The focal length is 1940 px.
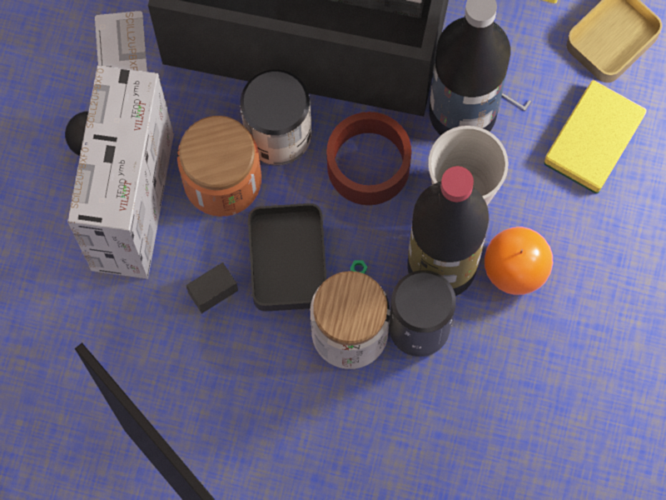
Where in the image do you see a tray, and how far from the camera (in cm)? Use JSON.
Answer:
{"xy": [613, 37], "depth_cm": 218.5}

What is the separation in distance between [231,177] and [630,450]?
0.51 meters

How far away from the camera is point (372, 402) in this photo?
2077 mm

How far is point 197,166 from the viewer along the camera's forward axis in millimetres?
2040

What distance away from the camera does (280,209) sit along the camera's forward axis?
6.950 feet

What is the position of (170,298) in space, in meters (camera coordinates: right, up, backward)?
(-0.177, -0.053, -2.109)

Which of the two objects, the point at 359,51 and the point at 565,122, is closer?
the point at 359,51

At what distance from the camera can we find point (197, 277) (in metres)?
2.08

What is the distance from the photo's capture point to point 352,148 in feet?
7.07

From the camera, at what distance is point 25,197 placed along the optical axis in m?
2.14

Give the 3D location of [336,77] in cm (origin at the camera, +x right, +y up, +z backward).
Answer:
(0.4, 18.7, -210.5)

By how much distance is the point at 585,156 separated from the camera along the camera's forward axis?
2124mm

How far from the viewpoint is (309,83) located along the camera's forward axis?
7.025 feet

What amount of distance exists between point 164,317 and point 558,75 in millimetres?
517

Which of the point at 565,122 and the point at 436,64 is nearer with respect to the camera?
the point at 436,64

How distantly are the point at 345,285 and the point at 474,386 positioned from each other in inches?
7.85

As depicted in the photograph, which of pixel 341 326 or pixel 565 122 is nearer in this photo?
pixel 341 326

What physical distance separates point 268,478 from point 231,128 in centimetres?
37.2
